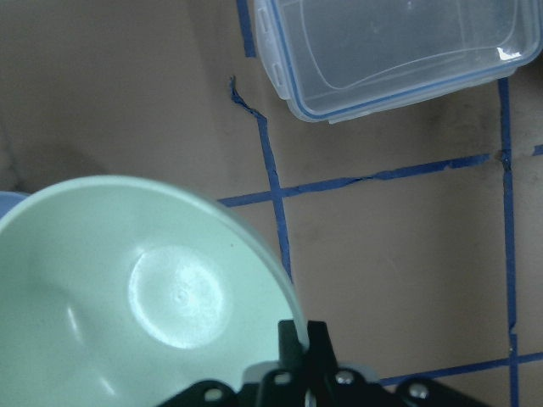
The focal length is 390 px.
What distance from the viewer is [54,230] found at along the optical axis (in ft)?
0.531

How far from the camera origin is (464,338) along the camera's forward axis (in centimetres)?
44.2

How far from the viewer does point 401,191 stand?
40.4 centimetres

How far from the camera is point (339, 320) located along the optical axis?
0.433 metres

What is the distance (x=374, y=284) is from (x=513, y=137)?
0.677ft

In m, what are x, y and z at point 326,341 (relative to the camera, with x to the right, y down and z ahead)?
(0.017, 0.050, 0.138)

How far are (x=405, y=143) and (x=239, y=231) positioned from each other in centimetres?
29.8

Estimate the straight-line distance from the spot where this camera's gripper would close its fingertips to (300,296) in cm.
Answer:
27.0

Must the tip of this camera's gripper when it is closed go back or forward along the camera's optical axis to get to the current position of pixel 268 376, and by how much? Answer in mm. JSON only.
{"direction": "back", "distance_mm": 45}

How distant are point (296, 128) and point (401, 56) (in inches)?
4.68

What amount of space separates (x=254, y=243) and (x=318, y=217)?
0.888 ft

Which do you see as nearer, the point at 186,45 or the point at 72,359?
the point at 72,359

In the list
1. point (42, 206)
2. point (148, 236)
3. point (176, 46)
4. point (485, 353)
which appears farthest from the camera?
point (485, 353)

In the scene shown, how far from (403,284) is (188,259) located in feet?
1.001

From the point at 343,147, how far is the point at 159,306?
0.844ft

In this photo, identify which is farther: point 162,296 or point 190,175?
point 190,175

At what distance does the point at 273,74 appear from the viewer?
0.318m

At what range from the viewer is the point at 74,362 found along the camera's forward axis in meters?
0.183

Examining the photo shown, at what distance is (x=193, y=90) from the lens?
378 mm

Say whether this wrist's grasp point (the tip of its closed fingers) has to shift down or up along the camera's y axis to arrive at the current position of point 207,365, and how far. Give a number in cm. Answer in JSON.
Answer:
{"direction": "down", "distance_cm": 2.2}

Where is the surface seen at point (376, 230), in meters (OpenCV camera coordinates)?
(0.104, 0.031, 0.412)

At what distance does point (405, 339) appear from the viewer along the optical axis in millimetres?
440

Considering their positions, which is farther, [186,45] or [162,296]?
[186,45]

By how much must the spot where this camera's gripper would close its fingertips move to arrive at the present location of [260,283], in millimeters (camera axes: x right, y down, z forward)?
(-18, -24, 12)

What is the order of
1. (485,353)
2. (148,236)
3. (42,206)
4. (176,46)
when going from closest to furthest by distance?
(42,206), (148,236), (176,46), (485,353)

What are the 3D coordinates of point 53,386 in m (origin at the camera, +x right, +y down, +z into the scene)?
(-0.100, 0.083, 0.175)

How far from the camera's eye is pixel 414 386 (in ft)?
0.345
